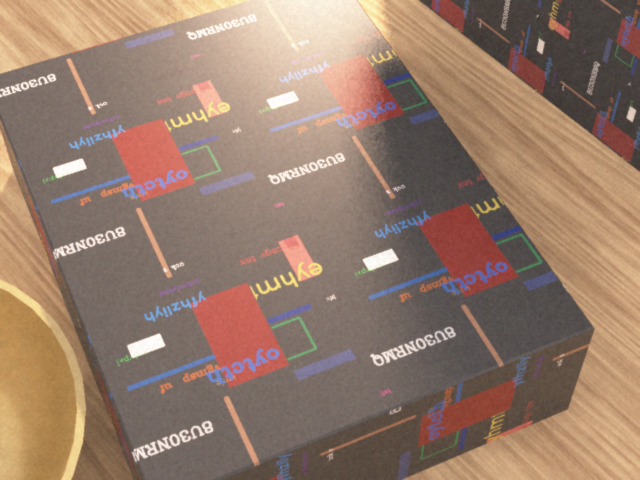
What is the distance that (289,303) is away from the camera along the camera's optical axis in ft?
1.36

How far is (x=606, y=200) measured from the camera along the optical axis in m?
0.52

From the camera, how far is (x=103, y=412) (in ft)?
1.49

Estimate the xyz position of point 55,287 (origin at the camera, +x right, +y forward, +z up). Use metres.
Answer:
(-0.112, 0.491, -0.020)

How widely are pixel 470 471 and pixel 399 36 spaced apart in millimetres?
244

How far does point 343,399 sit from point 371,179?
0.326 ft

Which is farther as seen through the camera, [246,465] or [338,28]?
[338,28]

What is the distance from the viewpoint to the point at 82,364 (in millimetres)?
468

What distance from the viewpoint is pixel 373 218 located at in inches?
17.31

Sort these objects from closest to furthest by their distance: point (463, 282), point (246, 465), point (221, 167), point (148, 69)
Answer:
1. point (246, 465)
2. point (463, 282)
3. point (221, 167)
4. point (148, 69)

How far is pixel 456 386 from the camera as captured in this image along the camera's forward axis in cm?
39.6

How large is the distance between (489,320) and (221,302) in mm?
96

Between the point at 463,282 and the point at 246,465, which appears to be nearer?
the point at 246,465

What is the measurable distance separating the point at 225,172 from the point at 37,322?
0.09 metres

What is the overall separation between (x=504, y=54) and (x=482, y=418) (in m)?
0.21

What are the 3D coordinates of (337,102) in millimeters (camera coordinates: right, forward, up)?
(7, 478, 57)

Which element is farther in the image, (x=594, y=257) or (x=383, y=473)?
(x=594, y=257)

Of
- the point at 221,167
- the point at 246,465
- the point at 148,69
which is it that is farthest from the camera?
the point at 148,69

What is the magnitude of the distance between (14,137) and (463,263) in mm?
186

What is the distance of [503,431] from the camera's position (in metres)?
0.44

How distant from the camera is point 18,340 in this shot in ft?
1.44

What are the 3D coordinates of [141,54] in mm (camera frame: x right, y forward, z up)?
(-76, 496, 79)

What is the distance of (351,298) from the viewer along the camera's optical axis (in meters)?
0.42
